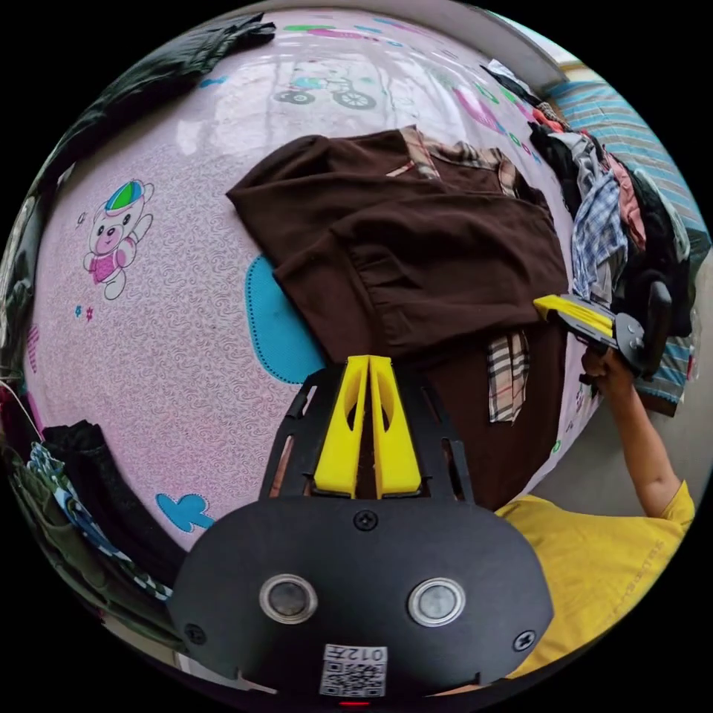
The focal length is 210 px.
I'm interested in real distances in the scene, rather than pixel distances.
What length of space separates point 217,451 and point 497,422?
389 mm

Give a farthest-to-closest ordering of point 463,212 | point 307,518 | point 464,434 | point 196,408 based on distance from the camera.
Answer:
point 464,434, point 463,212, point 196,408, point 307,518

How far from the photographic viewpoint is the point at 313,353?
193 millimetres

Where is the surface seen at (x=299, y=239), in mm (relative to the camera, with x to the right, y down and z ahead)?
(-52, -107, 161)

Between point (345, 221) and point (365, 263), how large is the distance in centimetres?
4.2

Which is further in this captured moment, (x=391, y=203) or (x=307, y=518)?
(x=391, y=203)

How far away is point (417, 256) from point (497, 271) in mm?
125

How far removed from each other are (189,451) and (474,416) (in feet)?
1.190

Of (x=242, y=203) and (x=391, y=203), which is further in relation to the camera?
(x=391, y=203)

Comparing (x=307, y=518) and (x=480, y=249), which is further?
(x=480, y=249)

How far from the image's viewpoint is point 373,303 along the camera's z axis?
19.6 cm

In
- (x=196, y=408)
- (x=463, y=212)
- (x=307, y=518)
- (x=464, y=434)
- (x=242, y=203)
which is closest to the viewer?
(x=307, y=518)

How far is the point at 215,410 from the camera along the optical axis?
0.174 meters

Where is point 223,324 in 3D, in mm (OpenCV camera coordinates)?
(-122, -33, 164)

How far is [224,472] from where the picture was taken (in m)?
0.186

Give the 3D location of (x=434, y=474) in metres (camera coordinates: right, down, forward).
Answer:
(0.026, 0.039, 0.062)

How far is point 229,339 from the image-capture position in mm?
168

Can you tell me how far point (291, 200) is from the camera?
0.493 feet

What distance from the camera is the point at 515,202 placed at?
215 mm

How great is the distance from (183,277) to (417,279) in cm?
23.3

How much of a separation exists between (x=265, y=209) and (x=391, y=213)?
11.8cm

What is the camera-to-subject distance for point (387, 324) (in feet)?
0.666

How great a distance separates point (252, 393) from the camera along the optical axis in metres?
0.183
